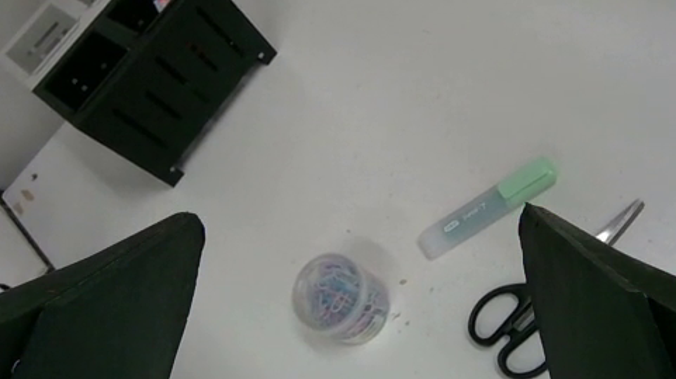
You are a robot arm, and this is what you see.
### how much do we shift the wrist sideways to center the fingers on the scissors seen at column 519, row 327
Right: 10.4 cm.

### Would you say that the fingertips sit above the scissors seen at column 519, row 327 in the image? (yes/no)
Yes.

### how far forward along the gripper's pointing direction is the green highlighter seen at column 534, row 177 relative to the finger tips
17.7 cm.

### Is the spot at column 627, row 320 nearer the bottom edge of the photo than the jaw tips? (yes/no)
Yes.

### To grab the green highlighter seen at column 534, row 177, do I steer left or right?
Right.

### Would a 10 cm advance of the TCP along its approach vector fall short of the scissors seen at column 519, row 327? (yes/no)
No.

